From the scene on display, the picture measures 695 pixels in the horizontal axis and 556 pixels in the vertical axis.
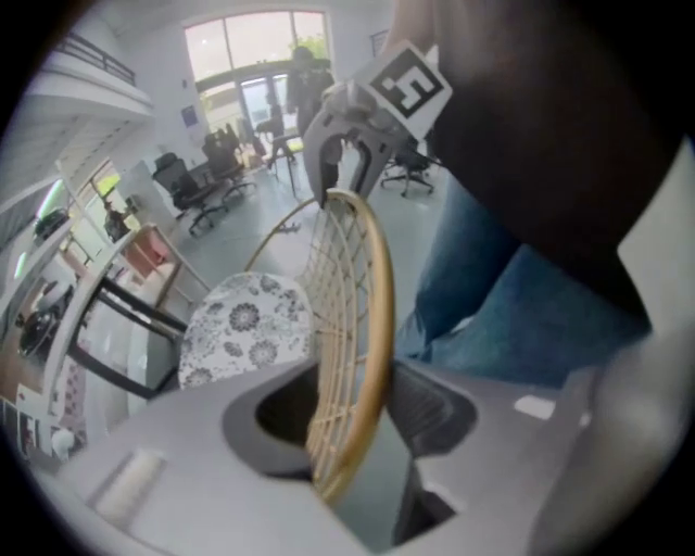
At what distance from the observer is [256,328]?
38.2 centimetres

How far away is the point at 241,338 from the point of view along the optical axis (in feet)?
1.213

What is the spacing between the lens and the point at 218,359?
33.0 centimetres

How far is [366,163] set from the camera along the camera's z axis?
0.573ft

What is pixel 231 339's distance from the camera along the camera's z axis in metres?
0.367

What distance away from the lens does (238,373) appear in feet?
1.030

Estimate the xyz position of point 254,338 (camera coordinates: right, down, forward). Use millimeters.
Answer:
(-244, 152, 369)

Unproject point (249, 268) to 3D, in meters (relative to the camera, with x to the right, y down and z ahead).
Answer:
(-0.316, -0.031, 0.464)

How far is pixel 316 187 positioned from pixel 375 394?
0.218m

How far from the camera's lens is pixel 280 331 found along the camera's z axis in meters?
0.368

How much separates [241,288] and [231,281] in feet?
0.158

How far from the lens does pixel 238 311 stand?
0.408 metres

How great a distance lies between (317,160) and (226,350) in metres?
0.472

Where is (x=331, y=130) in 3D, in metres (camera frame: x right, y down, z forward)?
(-0.019, -0.156, 0.136)

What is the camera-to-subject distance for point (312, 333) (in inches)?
13.80
